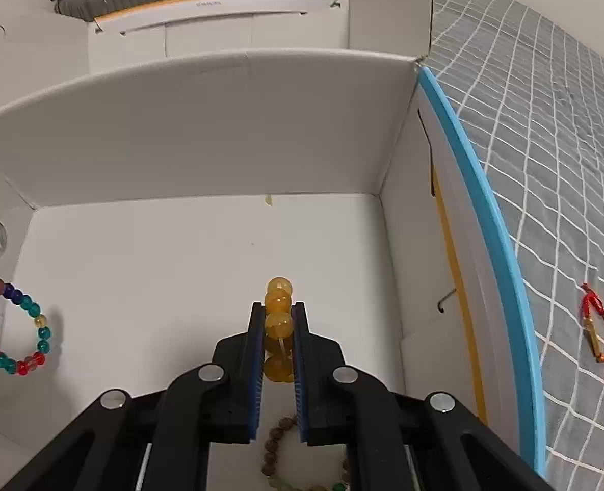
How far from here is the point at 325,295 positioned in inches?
7.85

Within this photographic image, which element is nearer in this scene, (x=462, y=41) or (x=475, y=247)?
(x=475, y=247)

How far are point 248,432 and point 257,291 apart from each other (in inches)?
5.45

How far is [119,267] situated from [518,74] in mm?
675

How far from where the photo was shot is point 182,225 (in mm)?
221

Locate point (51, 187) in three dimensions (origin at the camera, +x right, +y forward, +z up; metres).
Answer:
(-0.211, 0.201, 0.048)

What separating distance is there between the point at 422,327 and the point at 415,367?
26 mm

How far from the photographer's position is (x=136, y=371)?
0.170 m

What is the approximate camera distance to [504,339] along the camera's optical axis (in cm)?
8.3

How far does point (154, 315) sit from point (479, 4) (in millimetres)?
971

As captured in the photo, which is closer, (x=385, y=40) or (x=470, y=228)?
(x=470, y=228)

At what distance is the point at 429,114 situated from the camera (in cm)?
13.4

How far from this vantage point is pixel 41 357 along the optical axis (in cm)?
14.1

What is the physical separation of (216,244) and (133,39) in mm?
307

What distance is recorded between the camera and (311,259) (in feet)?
0.693

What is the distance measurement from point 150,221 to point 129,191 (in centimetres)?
3.1

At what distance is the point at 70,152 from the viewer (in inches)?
6.78

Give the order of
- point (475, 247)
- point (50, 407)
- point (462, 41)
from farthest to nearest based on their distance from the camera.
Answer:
point (462, 41)
point (50, 407)
point (475, 247)

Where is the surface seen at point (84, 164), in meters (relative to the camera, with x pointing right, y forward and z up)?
(-0.160, 0.186, 0.059)

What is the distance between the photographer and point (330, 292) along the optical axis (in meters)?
0.201

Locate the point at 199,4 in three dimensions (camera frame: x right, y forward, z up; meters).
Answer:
(-0.118, 0.279, 0.289)

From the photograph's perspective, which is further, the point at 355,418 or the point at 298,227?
the point at 298,227

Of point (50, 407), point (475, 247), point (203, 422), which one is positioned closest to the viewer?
point (203, 422)
